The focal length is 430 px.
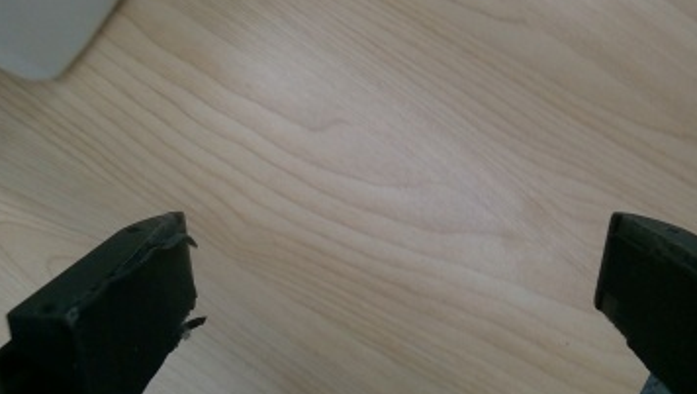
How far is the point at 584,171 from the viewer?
0.211 m

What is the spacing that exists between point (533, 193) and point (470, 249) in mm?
43

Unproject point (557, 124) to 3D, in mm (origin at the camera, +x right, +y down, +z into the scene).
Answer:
(106, -37, 212)

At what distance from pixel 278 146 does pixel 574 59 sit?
6.17 inches

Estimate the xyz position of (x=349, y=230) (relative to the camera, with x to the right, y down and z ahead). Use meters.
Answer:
(0.001, 0.016, 0.202)

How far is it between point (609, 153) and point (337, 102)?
141 mm

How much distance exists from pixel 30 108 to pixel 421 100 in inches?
7.15

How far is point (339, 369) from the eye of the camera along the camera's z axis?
0.644ft

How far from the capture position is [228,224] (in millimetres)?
198

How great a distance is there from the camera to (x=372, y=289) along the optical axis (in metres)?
0.200

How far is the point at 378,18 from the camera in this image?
21.1 cm

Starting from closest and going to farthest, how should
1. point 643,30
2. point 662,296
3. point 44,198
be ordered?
point 662,296
point 44,198
point 643,30

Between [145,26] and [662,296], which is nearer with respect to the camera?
[662,296]

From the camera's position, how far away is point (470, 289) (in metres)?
0.203

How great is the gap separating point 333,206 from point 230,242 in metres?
0.051

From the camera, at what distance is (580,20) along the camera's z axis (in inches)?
8.58

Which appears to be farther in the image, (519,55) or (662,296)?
(519,55)

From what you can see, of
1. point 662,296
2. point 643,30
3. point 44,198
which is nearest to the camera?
point 662,296

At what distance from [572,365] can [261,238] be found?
0.535 feet

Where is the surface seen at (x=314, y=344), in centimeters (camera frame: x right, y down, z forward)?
(-1.6, 6.8, 19.7)

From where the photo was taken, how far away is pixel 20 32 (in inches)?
6.91

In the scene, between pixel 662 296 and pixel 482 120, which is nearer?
pixel 662 296

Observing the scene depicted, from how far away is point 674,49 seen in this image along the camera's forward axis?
0.220 m
